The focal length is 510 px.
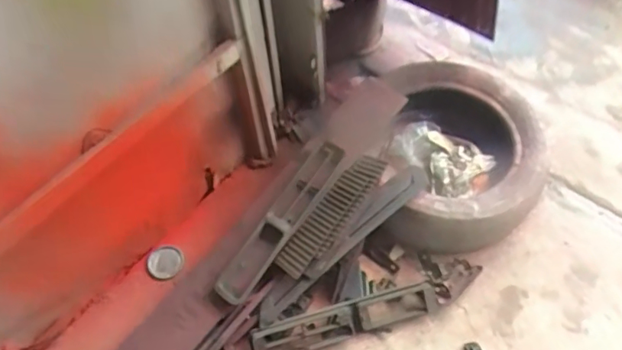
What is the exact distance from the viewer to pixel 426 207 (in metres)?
1.186

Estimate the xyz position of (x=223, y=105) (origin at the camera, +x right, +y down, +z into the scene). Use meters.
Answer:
(-0.204, -0.161, 1.190)

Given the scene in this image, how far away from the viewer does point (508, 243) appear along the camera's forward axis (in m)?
1.298

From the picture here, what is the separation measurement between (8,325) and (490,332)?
3.506ft

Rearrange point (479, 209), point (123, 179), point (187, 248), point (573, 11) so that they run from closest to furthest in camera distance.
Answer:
1. point (123, 179)
2. point (479, 209)
3. point (187, 248)
4. point (573, 11)

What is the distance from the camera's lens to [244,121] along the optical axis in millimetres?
1272

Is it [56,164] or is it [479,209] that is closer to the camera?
[56,164]

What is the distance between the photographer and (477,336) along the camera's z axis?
3.924 feet

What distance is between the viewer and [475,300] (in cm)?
123.2

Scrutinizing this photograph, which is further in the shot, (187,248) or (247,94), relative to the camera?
(187,248)

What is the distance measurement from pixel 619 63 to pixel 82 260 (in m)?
1.641

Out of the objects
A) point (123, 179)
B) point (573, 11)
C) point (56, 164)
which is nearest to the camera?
point (56, 164)

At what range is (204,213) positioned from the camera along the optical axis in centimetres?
140.6

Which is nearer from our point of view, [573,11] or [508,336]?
[508,336]

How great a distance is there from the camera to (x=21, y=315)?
1103mm

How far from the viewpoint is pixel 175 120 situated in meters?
1.029

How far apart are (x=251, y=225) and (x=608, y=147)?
3.318ft

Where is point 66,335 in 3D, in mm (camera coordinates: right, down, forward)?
(-586, 386, 1228)

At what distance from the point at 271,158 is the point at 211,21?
476 mm

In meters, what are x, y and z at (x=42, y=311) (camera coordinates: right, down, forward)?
(-0.606, 0.308, 1.154)

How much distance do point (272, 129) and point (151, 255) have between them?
460 mm

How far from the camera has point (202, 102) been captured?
112.9 centimetres

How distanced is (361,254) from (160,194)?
0.510 metres
